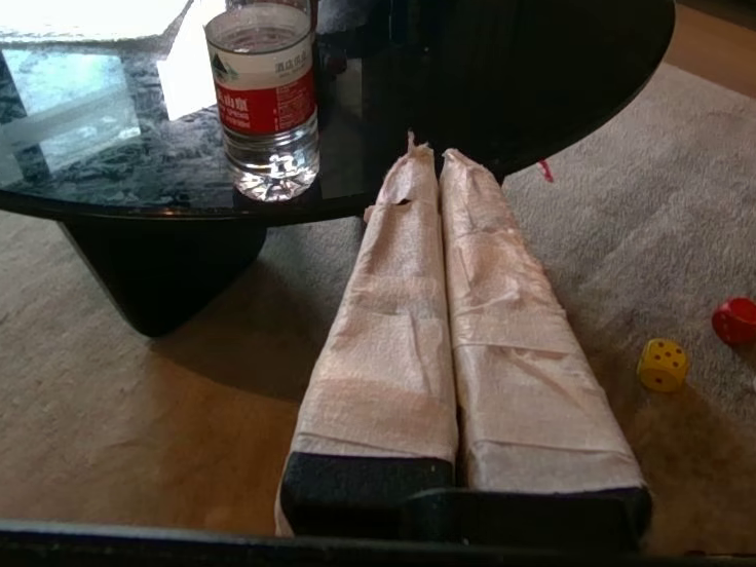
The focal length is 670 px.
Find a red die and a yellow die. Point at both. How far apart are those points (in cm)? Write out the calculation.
Red die: at (739, 322), depth: about 90.8 cm
Yellow die: at (660, 364), depth: about 85.5 cm
Difference in the image plane: about 13.8 cm
Depth difference = 90.8 - 85.5 = 5.3 cm
Total distance = sqrt(difference in the image plane^2 + depth difference^2) = sqrt(13.8^2 + 5.3^2) = 14.8 cm
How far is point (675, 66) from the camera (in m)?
1.52
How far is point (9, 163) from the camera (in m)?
0.51
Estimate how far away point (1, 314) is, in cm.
97.2
